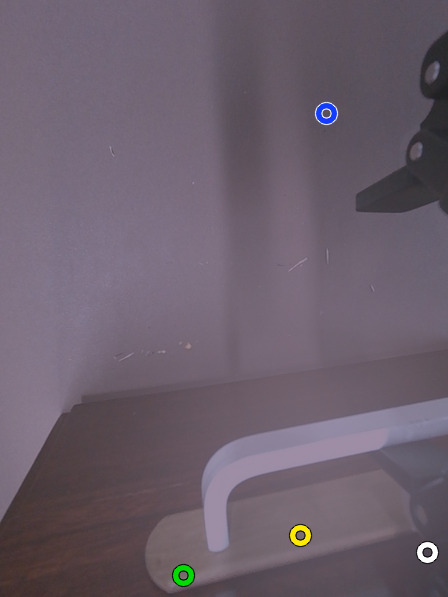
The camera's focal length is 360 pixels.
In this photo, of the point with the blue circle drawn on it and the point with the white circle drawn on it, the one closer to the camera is the point with the white circle drawn on it.
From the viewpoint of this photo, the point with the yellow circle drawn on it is 13 cm away.
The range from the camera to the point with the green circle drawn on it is 12 cm.
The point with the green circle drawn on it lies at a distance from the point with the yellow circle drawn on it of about 4 cm.
